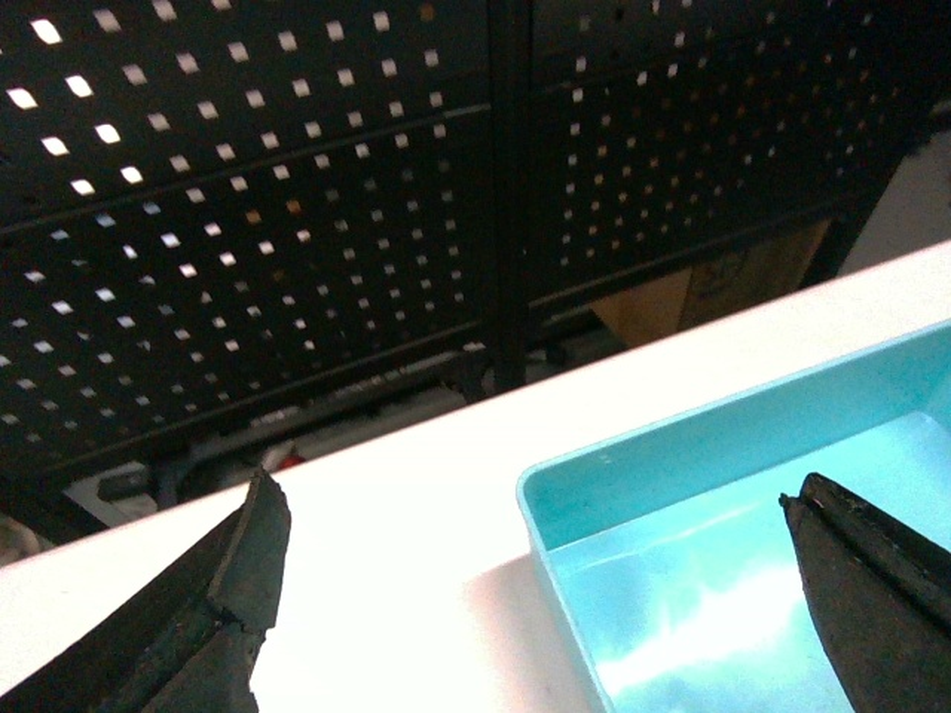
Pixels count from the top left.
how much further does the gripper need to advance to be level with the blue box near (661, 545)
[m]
Approximately 0.188 meters.
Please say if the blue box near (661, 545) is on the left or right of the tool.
Right.
